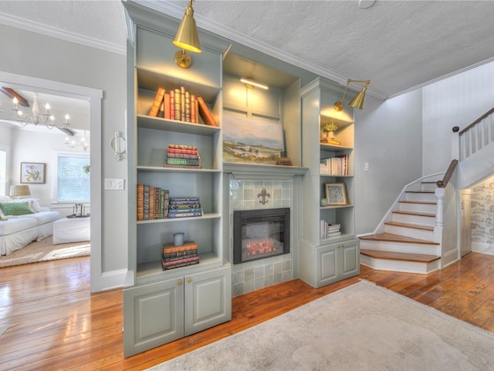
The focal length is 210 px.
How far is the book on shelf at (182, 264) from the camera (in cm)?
174.8
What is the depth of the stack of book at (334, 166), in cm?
282.4
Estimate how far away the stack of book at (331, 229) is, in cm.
269.9
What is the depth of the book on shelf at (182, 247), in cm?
180.8
